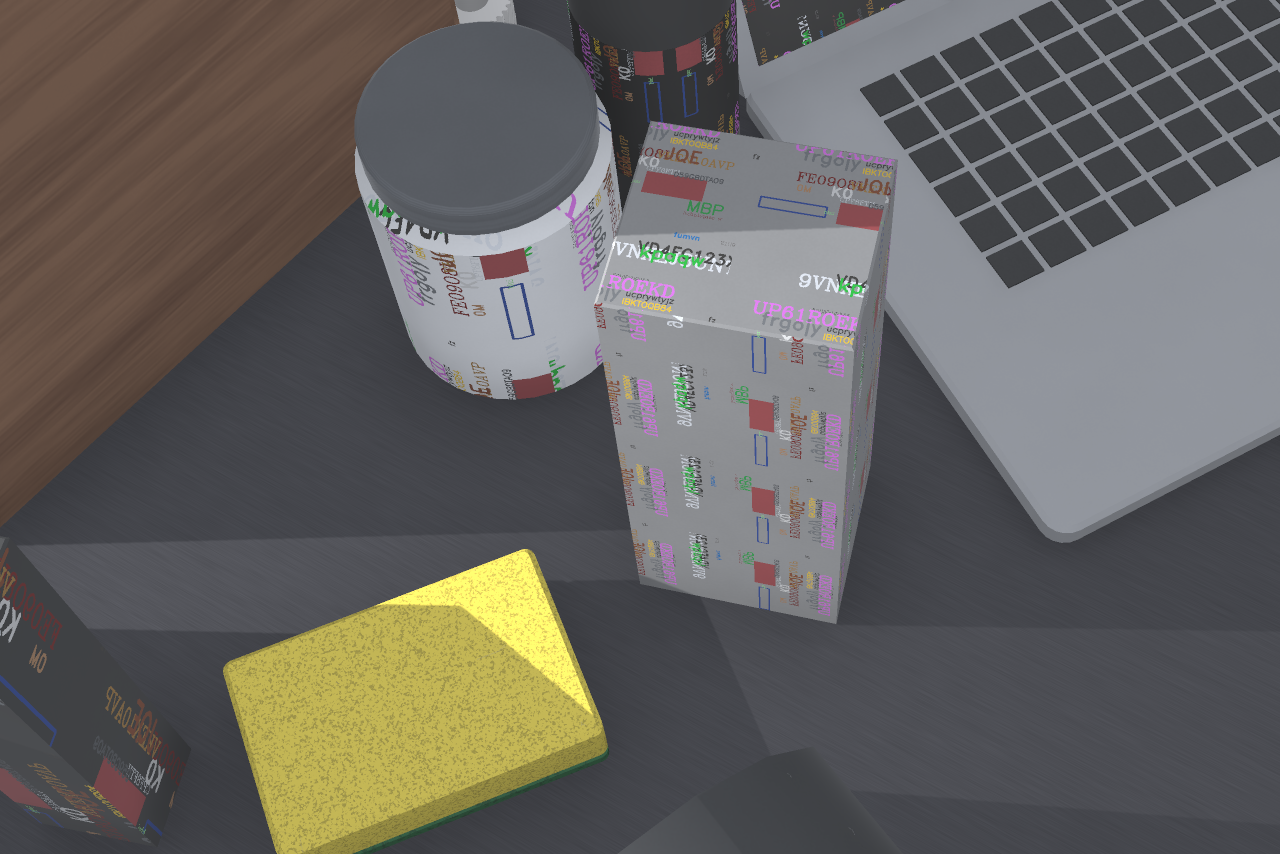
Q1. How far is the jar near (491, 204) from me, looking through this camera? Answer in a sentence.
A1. Seen from the camera, the jar near (491, 204) lies at a depth of 59.8 cm.

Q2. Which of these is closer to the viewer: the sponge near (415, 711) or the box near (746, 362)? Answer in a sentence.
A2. The nearer to the camera, of the sponge near (415, 711) and the box near (746, 362), is the box.

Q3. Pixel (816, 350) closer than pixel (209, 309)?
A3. Yes.

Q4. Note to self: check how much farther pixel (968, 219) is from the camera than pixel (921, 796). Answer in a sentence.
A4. Pixel (968, 219) is farther from the camera than pixel (921, 796) by 9.5 cm.

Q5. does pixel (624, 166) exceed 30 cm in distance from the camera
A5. Yes.

